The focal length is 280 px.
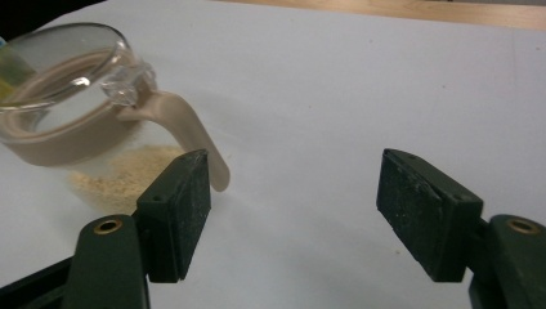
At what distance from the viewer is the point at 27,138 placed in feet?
0.417

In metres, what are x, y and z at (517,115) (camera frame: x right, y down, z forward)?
(0.173, -0.028, 0.197)

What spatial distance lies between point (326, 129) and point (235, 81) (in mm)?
118

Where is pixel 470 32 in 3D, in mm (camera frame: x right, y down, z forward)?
(192, -117, 268)

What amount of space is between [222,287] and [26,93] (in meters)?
0.156

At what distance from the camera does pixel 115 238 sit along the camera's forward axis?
61mm

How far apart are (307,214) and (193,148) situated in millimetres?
82

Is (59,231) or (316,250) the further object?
(59,231)

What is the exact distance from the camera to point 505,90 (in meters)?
0.214

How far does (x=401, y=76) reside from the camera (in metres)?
0.246

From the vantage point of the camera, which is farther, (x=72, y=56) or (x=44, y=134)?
(x=72, y=56)

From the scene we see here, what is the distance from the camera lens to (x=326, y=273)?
153 millimetres

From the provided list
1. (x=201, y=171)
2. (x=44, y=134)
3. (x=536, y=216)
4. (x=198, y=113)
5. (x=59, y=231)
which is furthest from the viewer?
(x=198, y=113)

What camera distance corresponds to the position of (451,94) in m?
0.221

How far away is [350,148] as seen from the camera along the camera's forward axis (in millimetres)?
205

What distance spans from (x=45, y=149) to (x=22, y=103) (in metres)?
0.051

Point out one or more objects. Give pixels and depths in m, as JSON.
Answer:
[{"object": "jar", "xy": [84, 129], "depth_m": 0.125}]

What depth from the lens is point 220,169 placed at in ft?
0.581
